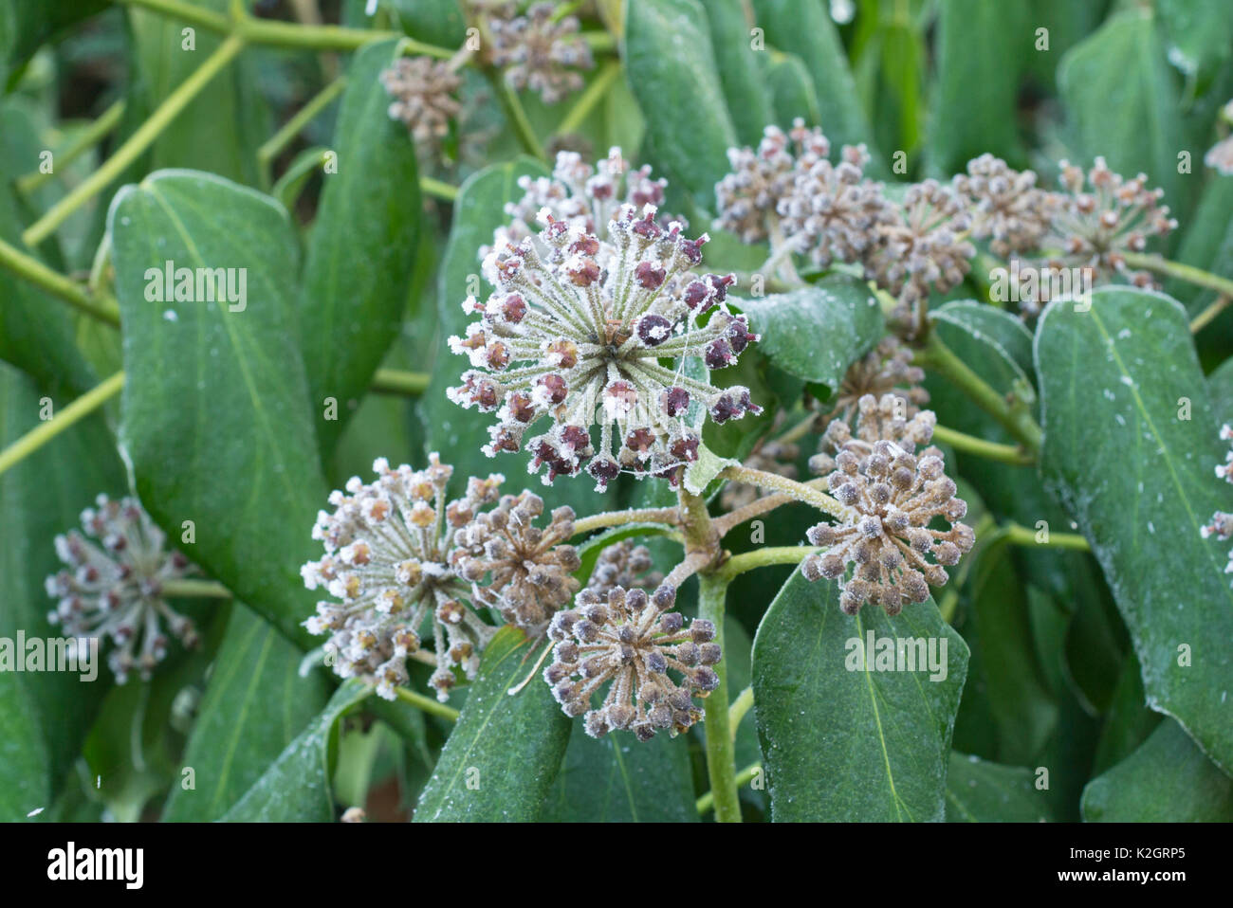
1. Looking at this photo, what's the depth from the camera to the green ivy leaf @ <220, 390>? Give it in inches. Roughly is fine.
11 inches.
